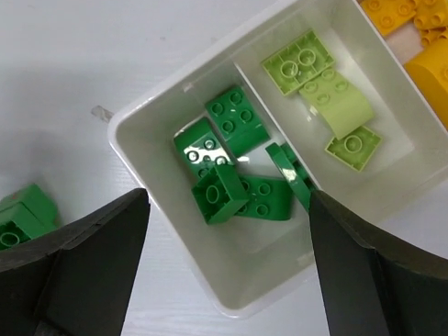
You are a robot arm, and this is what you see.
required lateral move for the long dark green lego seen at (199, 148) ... Left
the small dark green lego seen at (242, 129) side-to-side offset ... Right 0.6 centimetres
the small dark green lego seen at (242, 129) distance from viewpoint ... 27.7 centimetres
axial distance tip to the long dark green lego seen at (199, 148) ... 10.0 centimetres
